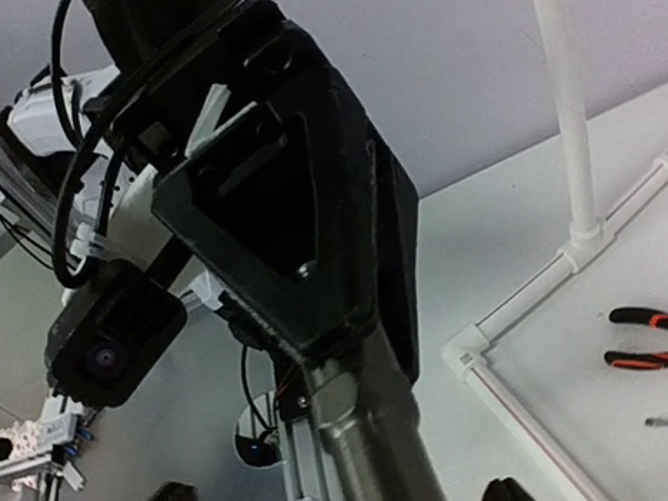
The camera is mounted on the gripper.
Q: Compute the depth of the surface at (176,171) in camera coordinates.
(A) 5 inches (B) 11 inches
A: A
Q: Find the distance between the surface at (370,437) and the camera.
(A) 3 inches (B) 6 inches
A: A
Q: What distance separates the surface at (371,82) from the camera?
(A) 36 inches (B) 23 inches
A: B
